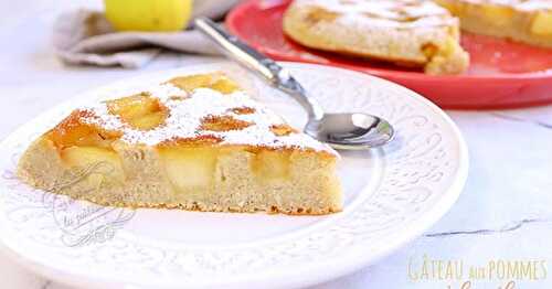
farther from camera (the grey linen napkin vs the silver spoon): the grey linen napkin
